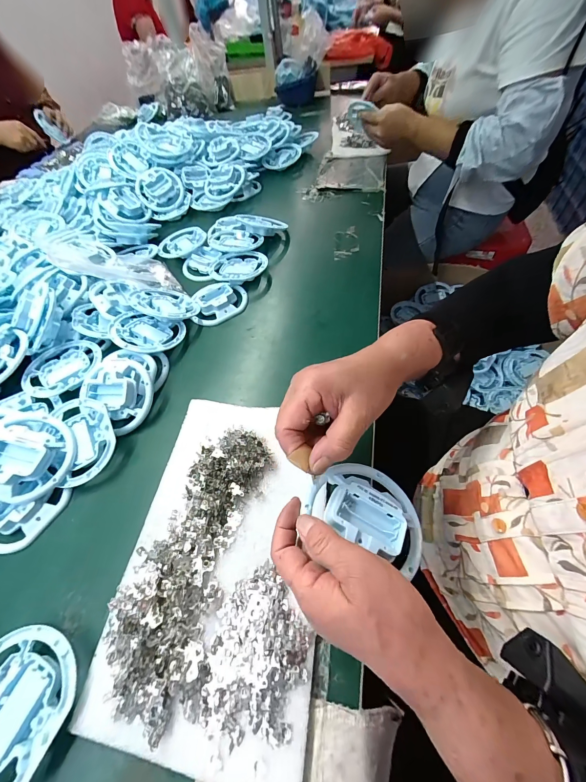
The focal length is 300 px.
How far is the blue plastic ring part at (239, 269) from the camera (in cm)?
54.3
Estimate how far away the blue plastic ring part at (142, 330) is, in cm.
46.1
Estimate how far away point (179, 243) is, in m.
0.615
